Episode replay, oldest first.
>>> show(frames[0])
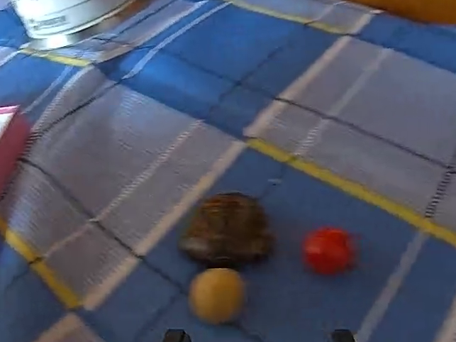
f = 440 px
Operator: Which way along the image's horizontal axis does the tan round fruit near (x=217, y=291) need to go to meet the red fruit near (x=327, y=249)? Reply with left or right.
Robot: right
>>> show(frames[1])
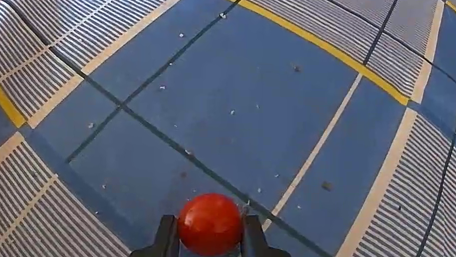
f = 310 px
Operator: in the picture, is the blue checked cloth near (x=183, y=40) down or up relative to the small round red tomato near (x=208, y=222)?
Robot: up
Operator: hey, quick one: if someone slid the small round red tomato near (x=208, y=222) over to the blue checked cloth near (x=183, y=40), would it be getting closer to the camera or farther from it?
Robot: farther
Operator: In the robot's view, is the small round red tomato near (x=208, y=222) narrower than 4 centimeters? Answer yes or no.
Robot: Yes.
